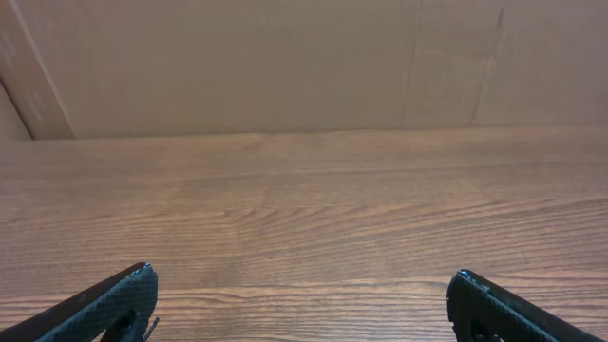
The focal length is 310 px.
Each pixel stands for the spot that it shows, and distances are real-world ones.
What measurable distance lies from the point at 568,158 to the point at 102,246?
2.292ft

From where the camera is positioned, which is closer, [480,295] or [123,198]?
[480,295]

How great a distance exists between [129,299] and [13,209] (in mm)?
483

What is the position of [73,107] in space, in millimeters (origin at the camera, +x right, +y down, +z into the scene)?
(-448, -124, 588)

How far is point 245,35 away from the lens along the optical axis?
52.8 cm

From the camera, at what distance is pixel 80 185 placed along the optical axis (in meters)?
0.464

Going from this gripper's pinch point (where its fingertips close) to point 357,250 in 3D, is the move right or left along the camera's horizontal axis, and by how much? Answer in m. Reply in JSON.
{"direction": "right", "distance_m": 0.057}

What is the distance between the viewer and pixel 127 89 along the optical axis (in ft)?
1.876

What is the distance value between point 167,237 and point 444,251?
313 millimetres

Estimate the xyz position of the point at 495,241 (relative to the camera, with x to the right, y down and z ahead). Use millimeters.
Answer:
(214, 79, 346)

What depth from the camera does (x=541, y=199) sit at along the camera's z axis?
16.20 inches

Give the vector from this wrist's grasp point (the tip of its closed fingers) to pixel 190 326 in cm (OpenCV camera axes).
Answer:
(-9.9, 9.9, 16.8)

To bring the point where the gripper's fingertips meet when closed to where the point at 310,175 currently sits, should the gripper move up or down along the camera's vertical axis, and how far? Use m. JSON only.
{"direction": "up", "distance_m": 0.029}

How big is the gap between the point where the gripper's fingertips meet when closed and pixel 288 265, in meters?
0.236

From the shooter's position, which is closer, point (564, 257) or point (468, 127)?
point (564, 257)

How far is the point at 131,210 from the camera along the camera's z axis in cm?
40.9

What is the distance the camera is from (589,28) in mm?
541

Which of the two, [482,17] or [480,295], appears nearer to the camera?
[480,295]

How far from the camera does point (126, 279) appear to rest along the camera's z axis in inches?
3.16

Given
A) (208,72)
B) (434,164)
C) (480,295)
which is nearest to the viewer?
(480,295)

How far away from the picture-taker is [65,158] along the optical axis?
0.544 m

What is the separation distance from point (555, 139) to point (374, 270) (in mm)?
506

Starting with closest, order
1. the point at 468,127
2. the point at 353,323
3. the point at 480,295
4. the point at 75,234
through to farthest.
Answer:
the point at 480,295, the point at 353,323, the point at 75,234, the point at 468,127

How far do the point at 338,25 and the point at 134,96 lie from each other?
0.399 metres

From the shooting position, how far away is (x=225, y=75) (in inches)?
22.19

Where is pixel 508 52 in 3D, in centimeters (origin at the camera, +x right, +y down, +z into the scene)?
(37.0, -21.9, 55.8)

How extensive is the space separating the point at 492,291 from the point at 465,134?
23.48 inches
